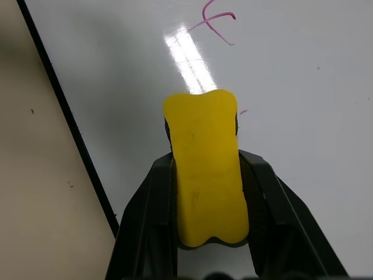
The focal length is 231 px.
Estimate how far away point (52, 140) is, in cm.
13.0
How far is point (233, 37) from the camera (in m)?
0.136
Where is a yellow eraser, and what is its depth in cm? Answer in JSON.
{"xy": [205, 169], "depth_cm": 8.3}
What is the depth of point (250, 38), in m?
0.135
